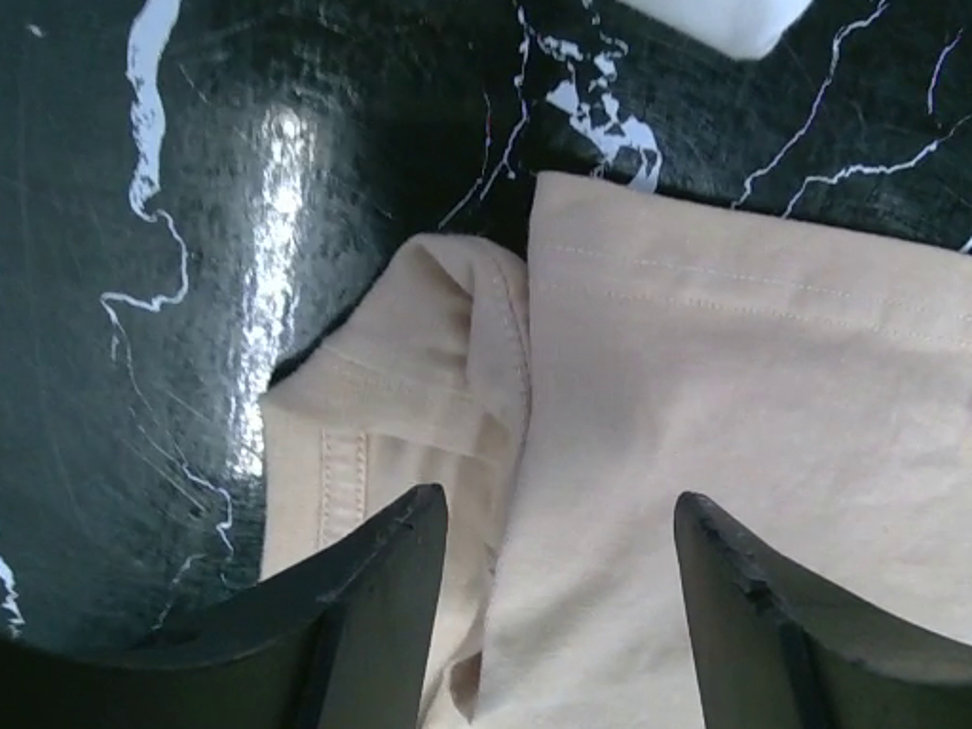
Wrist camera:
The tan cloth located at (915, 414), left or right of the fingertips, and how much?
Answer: Right by 0.095 m.
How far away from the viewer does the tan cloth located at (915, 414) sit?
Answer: 0.200 m.
